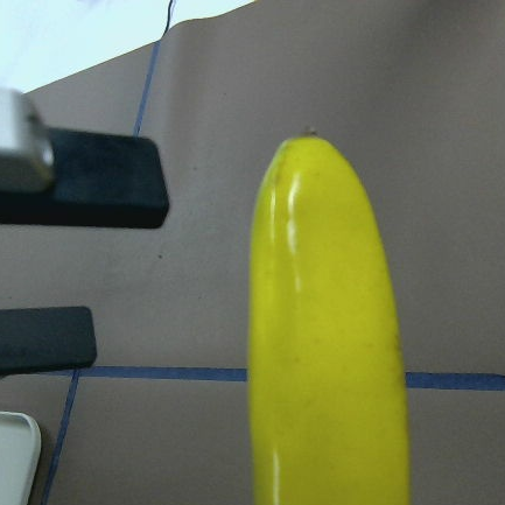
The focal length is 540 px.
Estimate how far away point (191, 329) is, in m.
0.458
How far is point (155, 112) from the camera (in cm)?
59.7
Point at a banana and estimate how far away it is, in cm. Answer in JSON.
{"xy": [328, 402], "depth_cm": 10.7}
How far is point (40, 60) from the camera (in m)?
1.009
